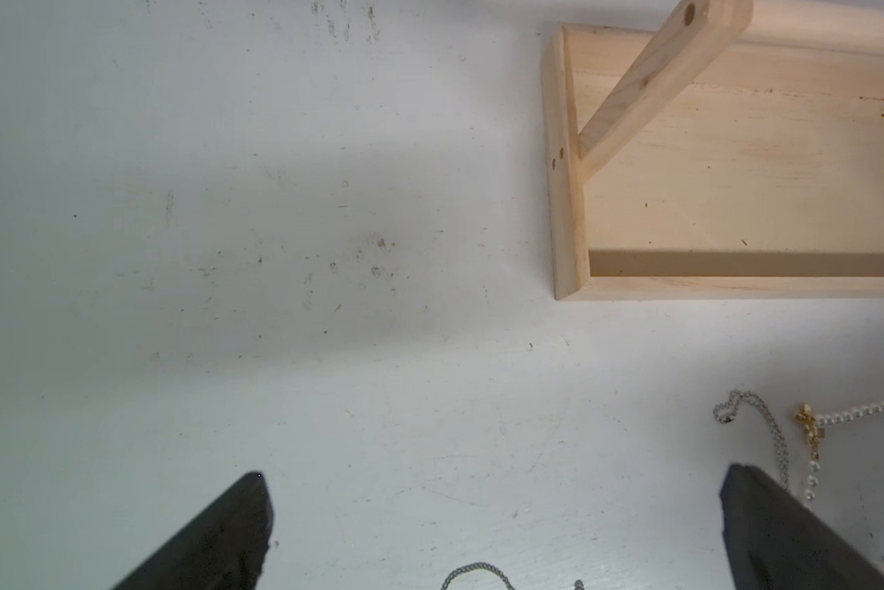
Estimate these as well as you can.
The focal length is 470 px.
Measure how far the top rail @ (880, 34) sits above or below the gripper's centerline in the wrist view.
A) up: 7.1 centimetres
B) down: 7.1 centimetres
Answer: A
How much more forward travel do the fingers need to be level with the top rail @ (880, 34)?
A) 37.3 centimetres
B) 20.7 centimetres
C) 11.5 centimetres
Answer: C
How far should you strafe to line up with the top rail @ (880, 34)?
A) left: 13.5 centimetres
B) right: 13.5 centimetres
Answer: B
